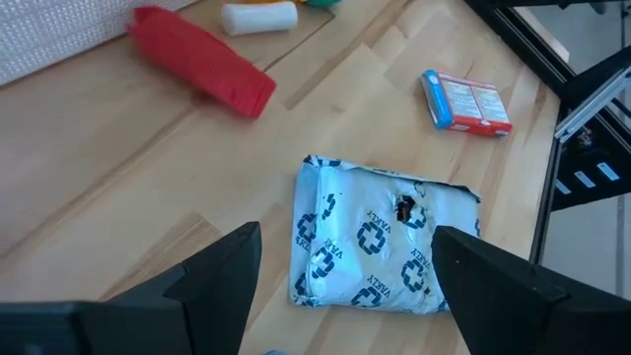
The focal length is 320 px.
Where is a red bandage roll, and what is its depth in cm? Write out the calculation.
Location: (180, 47)
Endpoints: (186, 80), (212, 36)
Size in the image = sqrt((212 - 186)**2 + (80 - 36)**2) = 51 px
Actual size ~ 4.3 cm
Depth = focal length * actual size / size in the image = 320 * 4.3 / 51 = 27.0 cm
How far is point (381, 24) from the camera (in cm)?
45.7
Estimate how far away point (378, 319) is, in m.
0.28
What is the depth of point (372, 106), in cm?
38.3
